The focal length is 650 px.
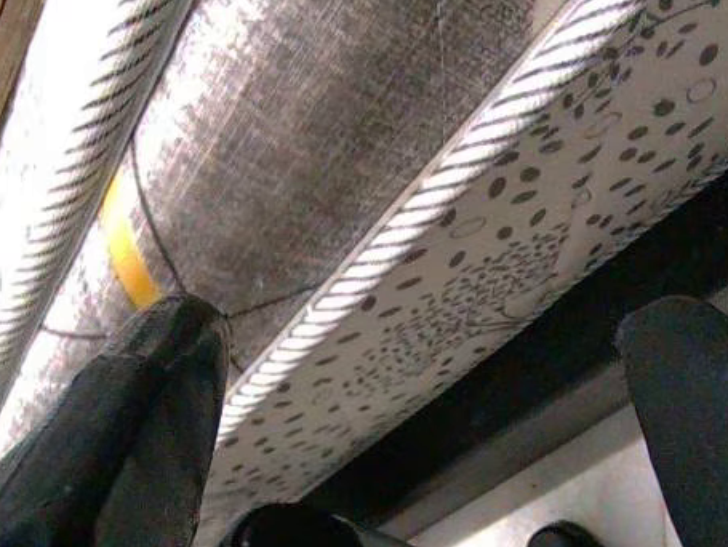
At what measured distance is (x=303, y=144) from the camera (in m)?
0.134

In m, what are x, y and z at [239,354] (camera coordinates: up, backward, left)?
(-0.023, -0.183, 0.036)

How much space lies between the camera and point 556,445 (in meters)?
0.535

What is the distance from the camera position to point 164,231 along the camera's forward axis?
0.149m

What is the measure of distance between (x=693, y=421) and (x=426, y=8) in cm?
8.2

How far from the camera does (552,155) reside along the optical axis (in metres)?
0.146

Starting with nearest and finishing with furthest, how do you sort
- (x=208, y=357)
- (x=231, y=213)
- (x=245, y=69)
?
(x=208, y=357) → (x=245, y=69) → (x=231, y=213)

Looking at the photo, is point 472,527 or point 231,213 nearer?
point 231,213

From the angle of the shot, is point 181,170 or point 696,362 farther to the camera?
point 181,170

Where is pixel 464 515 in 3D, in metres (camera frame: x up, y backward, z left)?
(-0.250, -0.643, -0.104)

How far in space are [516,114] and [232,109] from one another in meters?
0.056

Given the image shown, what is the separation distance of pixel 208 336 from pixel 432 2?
71 mm

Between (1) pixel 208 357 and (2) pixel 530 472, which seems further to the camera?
(2) pixel 530 472

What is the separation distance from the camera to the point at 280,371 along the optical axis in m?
0.186

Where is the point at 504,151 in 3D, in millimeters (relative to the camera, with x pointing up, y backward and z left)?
(26, -134, -30)

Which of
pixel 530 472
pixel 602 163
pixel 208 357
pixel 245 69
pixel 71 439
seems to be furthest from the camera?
pixel 530 472

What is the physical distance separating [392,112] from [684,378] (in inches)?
3.03

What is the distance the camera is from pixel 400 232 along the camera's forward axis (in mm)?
151

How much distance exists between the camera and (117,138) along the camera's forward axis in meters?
0.138

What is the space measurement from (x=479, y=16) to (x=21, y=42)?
124mm

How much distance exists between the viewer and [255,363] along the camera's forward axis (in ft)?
0.614

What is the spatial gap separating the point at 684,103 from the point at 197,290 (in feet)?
0.429

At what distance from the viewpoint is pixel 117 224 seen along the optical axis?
152 millimetres
